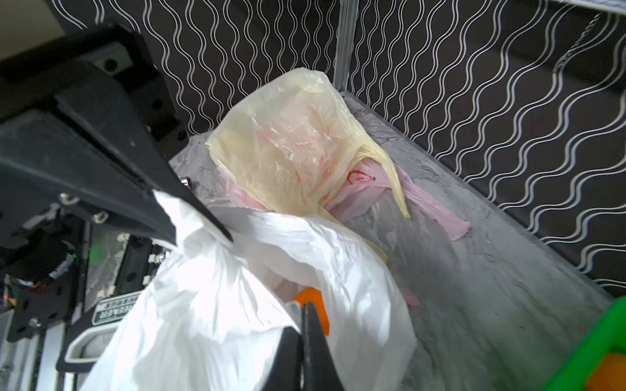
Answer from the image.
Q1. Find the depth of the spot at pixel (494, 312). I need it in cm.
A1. Around 34.3 centimeters.

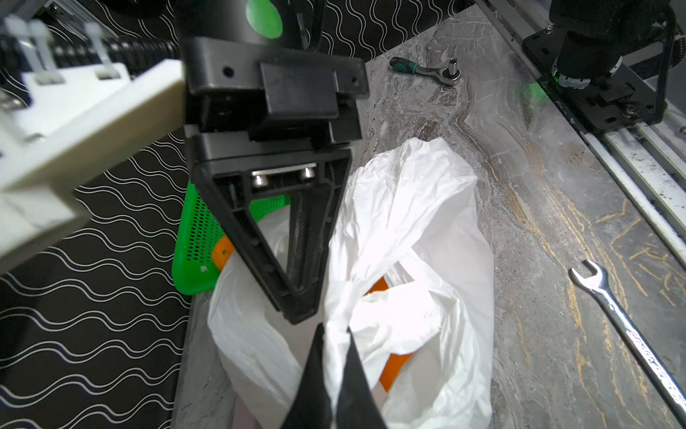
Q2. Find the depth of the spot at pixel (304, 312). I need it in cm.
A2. Around 11.5 centimeters.

